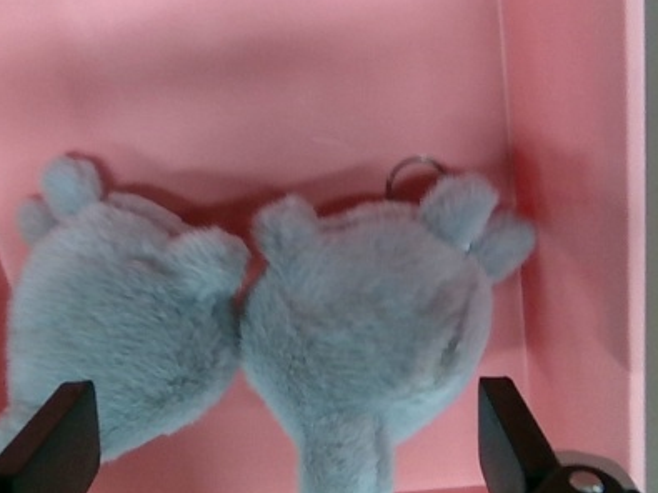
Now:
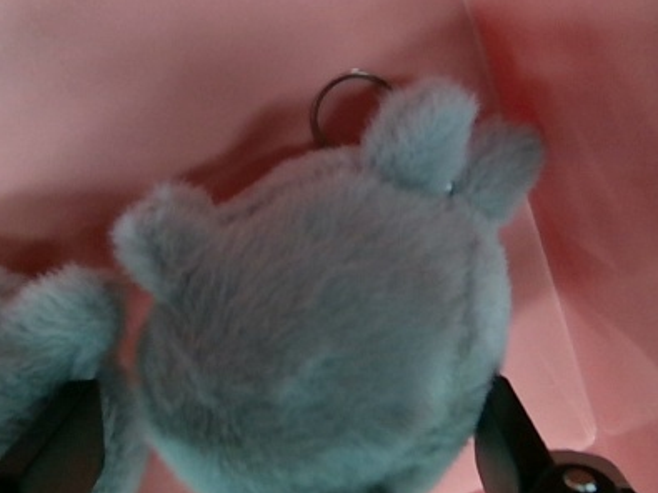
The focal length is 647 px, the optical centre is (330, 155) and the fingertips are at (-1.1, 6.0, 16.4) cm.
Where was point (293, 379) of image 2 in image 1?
[347, 331]
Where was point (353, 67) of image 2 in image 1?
[424, 153]
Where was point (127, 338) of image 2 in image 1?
[239, 287]
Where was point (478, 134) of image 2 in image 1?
[495, 218]
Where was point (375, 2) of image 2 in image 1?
[448, 113]
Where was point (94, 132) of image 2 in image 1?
[251, 146]
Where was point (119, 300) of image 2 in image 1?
[239, 261]
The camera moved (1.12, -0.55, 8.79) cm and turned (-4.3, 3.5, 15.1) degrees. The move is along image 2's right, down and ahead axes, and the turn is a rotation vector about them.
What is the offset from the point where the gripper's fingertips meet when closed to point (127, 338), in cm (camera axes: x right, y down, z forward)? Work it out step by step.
In image 1: (239, 287)
Lens distortion: small
Corrected for the turn = (239, 287) rotated by (4.3, -3.5, -15.1) degrees = (231, 263)
Disparity in x = 231 − 127 = 104 px
Pixels from centre = 231 − 330 = -99 px
Depth = (focal length × move right − pixels from centre × move ahead) / disparity = (647 × 1.12 − (-99) × 8.79) / 104 = (724.64 − (-870.21)) / 104 = 1594.85 / 104 = 15.3 cm
Right of the camera = (x − centre x) × depth / focal length = (127 − 330) × 15.3 / 647 = -4.8 cm
Down from the camera = (y − centre y) × depth / focal length = (338 − 155) × 15.3 / 647 = 4.3 cm
From the fingertips = (right, down, depth) − fingertips = (-4.8, 4.3, 15.3) − (-1.1, 6.0, 16.4) = (-3.7, -1.7, -1.1) cm
If I closed now, would that point be between the fingertips? maybe
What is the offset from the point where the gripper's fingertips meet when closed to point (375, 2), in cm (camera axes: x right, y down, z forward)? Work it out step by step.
In image 1: (448, 113)
Lens distortion: small
Corrected for the turn = (448, 113) rotated by (4.3, -3.5, -15.1) degrees = (388, 41)
Disparity in y = 41 − 2 = 39 px
Pixels from centre = 41 − 155 = -114 px
Depth = (focal length × move down − pixels from centre × move ahead) / disparity = (647 × (-0.55) − (-114) × 8.79) / 39 = (-355.85 − (-1002.06)) / 39 = 646.21 / 39 = 16.6 cm
Right of the camera = (x − centre x) × depth / focal length = (375 − 330) × 16.6 / 647 = 1.2 cm
Down from the camera = (y − centre y) × depth / focal length = (2 − 155) × 16.6 / 647 = -3.9 cm
From the fingertips = (right, down, depth) − fingertips = (1.2, -3.9, 16.6) − (-1.1, 6.0, 16.4) = (2.3, -9.9, 0.2) cm
If I closed now, would that point be between the fingertips? no
